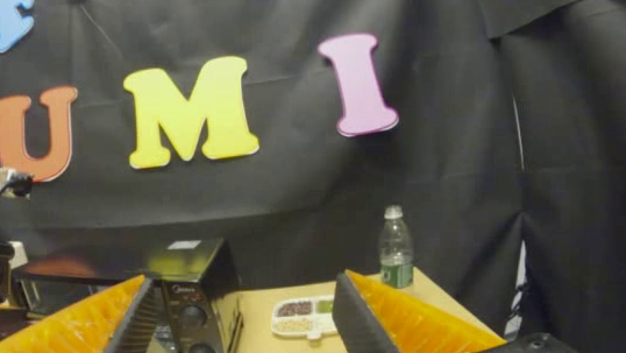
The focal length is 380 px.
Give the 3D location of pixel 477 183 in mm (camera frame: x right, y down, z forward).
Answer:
(473, 34, 1005)

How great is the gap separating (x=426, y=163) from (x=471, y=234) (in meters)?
0.276

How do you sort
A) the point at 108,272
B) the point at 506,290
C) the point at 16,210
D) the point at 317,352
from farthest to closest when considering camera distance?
the point at 506,290 > the point at 16,210 > the point at 317,352 > the point at 108,272

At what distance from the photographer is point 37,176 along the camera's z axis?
0.916 metres

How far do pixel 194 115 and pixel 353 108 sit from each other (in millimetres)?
436

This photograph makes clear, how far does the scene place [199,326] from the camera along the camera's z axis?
1.498ft

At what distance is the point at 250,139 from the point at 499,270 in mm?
885

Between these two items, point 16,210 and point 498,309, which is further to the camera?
point 498,309

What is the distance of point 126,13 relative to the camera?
0.970 m

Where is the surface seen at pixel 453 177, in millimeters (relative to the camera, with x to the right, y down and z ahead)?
(397, 13, 1011)

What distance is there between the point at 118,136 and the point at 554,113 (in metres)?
1.193

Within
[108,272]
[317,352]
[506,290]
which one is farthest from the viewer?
[506,290]

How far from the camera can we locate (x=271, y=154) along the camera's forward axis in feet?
3.289

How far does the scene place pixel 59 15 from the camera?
3.082ft

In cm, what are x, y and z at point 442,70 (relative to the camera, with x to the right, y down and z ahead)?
(38.7, -32.8, 100.7)

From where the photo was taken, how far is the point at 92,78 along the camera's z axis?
37.73 inches

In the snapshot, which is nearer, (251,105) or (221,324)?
(221,324)

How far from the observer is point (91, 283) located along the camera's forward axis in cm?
44.9

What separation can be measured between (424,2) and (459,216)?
0.718 m

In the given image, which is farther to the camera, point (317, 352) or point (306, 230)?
point (306, 230)

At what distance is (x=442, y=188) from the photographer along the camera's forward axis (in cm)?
101.6

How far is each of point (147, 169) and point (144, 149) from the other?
6.4 centimetres

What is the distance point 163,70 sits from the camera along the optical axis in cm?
99.1
